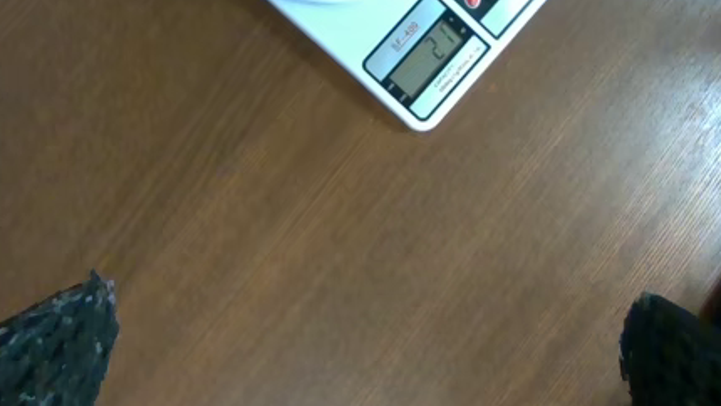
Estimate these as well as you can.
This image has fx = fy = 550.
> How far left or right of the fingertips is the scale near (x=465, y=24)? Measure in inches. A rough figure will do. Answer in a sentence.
The sideways correction needed to align the end effector with the scale near (x=465, y=24) is 2 inches to the right.
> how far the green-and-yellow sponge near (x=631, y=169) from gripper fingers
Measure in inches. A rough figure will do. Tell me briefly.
This photo doesn't show any green-and-yellow sponge.
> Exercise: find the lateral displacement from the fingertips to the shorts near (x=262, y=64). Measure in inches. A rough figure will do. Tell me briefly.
The camera can't see the shorts from here.
